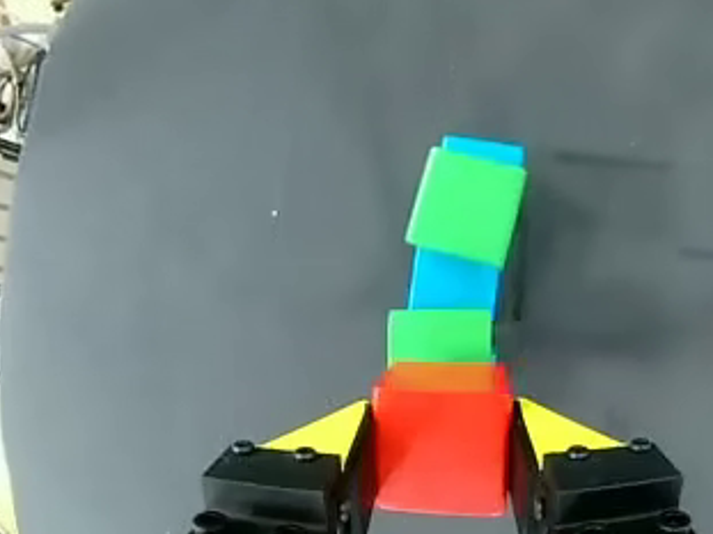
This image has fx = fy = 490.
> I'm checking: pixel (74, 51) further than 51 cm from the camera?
no
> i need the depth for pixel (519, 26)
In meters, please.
Pixel (519, 26) sits about 0.192 m away.
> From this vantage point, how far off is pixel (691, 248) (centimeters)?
Pixel (691, 248) sits about 16.6 cm away.
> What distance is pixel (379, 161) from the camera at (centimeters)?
Roughly 20.6 cm from the viewpoint.
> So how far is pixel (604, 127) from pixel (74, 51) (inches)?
roughly 13.1 in
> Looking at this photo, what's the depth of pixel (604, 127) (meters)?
Its depth is about 0.180 m.
